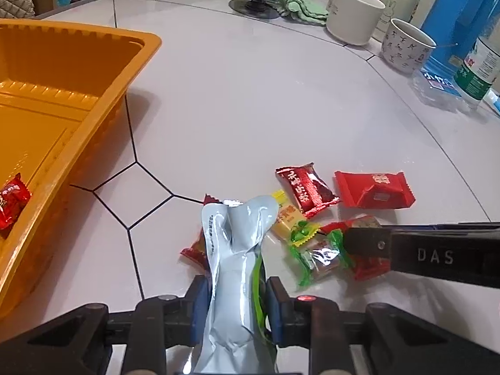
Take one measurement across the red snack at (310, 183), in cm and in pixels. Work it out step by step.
Real size: about 2.6 cm
Edge pixels: (294, 195), (320, 177)
Size in the image = sqrt((320 - 294)^2 + (195 - 177)^2) = 32 px
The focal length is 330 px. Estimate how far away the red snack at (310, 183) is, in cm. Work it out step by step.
Depth = focal length * real size / size in the image = 330 * 2.6 / 32 = 26.8 cm
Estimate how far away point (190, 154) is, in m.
0.279
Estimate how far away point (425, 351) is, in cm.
6.2
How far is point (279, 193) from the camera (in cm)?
26.0
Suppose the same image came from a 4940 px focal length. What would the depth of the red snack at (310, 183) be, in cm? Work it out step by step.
Depth = focal length * real size / size in the image = 4940 * 2.6 / 32 = 401.4 cm
